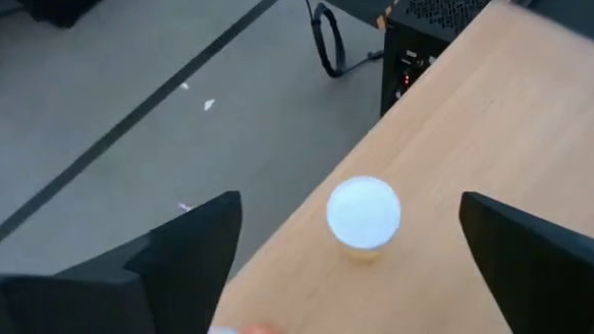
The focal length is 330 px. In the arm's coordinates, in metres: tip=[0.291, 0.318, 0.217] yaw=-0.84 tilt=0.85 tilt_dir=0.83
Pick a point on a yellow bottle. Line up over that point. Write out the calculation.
Yellow bottle: at (363, 215)
Spot straight below the gripper: (352, 216)
Offset right in the image ≈ 0.004 m
Offset up in the image ≈ 0.000 m
Image right, in the arm's axes = (cos(yaw), sin(yaw)) = (cos(-0.84), sin(-0.84)) = (0.667, -0.745)
Image up, in the arm's axes = (-sin(yaw), cos(yaw)) = (0.745, 0.667)
Move = offset right * image right + offset up * image up = 0.004 * (0.667, -0.745) + 0.000 * (0.745, 0.667) = (0.003, -0.003) m
New position = tip + move = (0.291, 0.318) + (0.003, -0.003) = (0.294, 0.315) m
Distance to move = sqrt(0.003^2 + (-0.003)^2) = 0.004 m
Already lined up (within 0.02 m)? 0.004 < 0.02, so yes
